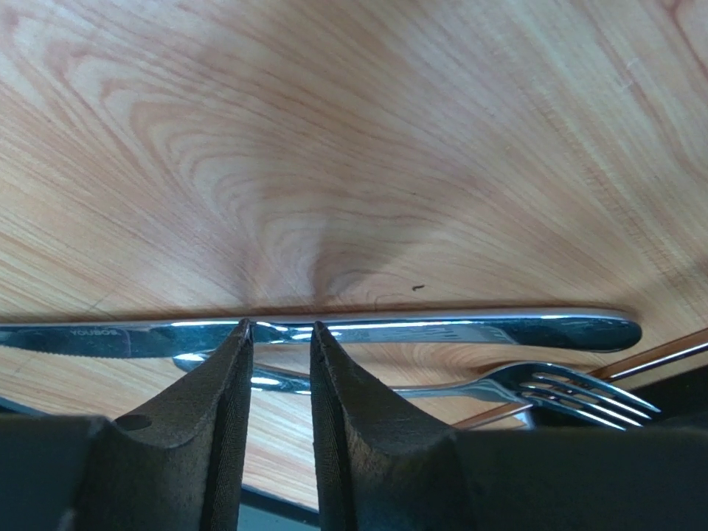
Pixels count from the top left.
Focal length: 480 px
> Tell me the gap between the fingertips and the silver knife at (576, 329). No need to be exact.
around 91 mm
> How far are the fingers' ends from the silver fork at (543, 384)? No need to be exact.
around 99 mm
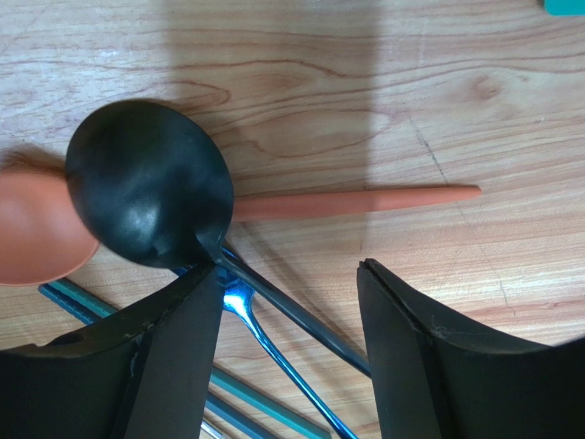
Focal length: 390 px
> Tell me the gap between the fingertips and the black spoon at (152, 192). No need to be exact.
around 58 mm
